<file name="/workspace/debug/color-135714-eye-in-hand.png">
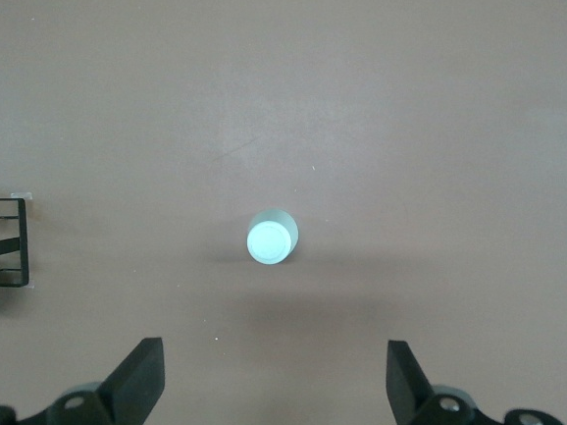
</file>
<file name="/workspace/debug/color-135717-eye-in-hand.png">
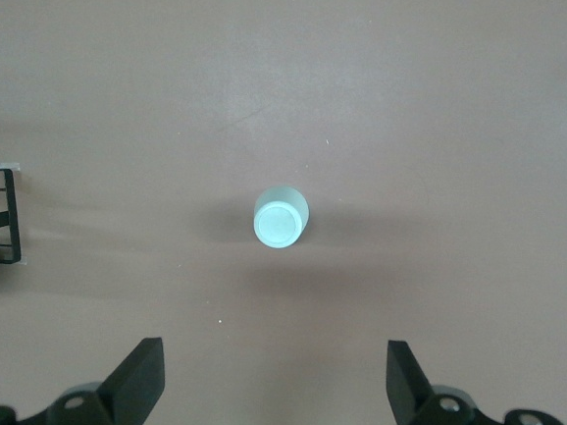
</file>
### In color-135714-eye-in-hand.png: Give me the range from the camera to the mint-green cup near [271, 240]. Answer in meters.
Roughly 0.481m

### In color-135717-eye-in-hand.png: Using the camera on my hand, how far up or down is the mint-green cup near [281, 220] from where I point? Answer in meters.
0.017m up

